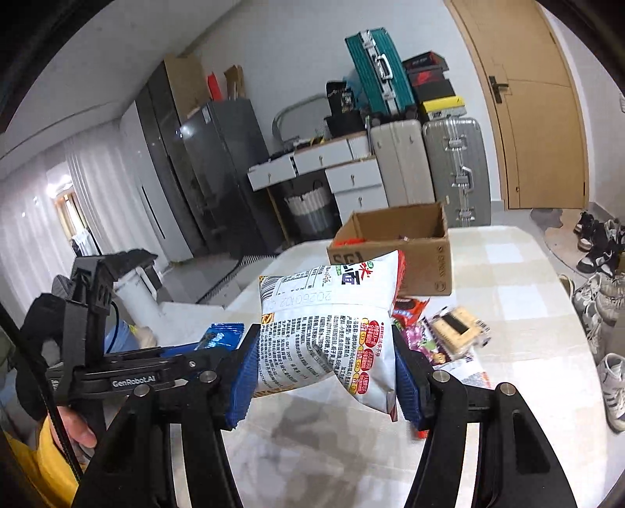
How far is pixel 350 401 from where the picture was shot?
9.74 inches

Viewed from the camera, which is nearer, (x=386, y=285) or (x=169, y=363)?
(x=386, y=285)

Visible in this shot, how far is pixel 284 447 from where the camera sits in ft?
0.706

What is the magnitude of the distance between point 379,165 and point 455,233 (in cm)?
94.4

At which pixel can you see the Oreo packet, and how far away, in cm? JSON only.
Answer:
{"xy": [220, 335], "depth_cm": 22.1}

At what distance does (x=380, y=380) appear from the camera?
87mm

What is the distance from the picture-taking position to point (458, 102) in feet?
3.096

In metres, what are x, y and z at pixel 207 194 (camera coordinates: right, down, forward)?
(-1.086, -0.715, 1.964)

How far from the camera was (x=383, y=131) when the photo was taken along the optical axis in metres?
1.137

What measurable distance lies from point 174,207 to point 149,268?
49.38 inches

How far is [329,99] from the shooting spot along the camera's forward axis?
3.932 ft

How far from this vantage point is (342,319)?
101 millimetres

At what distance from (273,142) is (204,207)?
0.908 meters

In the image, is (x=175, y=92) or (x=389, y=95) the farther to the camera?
(x=175, y=92)

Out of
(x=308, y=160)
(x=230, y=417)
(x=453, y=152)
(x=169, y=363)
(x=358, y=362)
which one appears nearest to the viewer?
(x=230, y=417)

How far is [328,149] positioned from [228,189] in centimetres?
96.4

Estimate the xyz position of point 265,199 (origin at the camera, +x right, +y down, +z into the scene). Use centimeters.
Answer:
(-49.4, -60.2, 191.1)

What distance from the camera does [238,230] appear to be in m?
2.047
